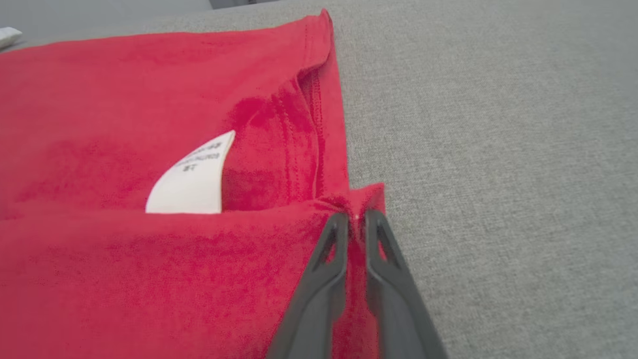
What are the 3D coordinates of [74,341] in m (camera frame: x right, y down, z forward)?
(-0.081, 0.054, 0.115)

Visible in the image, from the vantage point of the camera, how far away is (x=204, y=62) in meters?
0.202

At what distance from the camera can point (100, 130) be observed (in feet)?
0.556

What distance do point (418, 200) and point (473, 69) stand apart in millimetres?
101

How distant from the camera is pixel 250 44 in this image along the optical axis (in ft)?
0.682

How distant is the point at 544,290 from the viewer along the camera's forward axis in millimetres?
120

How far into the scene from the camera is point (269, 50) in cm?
20.1

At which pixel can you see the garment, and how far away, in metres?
(96, 127), 0.171 metres

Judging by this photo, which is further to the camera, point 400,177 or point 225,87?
point 225,87

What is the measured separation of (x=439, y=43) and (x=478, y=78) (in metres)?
0.041

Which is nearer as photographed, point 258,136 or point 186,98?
point 258,136

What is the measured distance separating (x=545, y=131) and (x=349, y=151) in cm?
10.4

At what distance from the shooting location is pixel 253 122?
165 millimetres

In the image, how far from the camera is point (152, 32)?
0.788ft

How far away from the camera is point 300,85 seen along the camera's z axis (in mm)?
184

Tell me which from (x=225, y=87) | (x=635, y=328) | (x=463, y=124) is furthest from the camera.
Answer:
(x=225, y=87)

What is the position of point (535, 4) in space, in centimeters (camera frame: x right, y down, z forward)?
(16.9, -13.7, 23.0)

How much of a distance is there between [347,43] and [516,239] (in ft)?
0.521
